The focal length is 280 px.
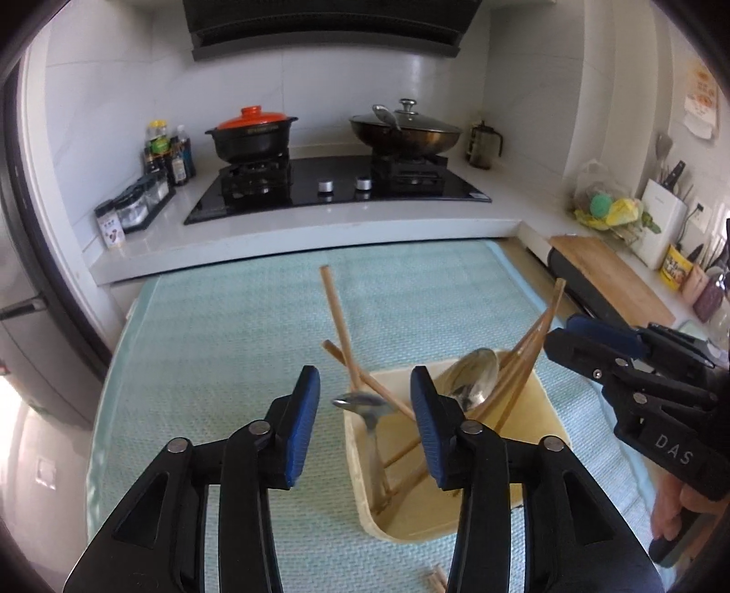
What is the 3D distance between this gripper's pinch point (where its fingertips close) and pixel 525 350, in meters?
0.162

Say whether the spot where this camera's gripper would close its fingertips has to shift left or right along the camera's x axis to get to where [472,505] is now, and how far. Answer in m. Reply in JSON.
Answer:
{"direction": "right", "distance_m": 0.025}

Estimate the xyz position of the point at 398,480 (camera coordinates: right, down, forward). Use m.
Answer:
(0.036, 0.181, 0.245)

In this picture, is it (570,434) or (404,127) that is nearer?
(570,434)

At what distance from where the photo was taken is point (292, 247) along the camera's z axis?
515 mm

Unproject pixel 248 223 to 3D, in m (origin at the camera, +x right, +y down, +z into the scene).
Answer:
(-0.226, -0.155, 0.511)

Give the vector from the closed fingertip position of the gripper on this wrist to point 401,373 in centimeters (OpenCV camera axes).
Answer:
(3.0, 2.0, 7.8)

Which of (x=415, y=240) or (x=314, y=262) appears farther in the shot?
(x=415, y=240)

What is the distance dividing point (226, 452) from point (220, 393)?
29.3 cm

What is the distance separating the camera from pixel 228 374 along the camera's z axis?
1.088 ft

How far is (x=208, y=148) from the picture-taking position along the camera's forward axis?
0.788 m

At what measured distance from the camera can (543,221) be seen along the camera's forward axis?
0.594 metres

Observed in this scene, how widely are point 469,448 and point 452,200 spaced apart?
655 millimetres

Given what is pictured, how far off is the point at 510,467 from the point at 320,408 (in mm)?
273

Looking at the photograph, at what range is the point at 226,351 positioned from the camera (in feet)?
1.179

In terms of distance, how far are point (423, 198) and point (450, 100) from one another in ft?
2.017

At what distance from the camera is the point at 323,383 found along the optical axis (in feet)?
1.095

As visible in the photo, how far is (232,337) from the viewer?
37.8 centimetres

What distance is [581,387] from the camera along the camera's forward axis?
31.9cm

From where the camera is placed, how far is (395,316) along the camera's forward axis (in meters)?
0.421

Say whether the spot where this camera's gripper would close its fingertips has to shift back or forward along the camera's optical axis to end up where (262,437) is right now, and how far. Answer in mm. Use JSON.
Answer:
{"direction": "back", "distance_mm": 58}

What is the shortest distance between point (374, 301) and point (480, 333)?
17.3cm

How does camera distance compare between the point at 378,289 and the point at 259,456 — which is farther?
the point at 378,289

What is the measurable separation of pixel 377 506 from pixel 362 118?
0.812m

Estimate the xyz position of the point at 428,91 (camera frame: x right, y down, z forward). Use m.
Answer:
(0.246, -0.787, 0.815)

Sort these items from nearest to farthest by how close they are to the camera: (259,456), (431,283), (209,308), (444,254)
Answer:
(259,456) → (209,308) → (431,283) → (444,254)

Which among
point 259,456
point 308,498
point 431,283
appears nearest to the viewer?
point 259,456
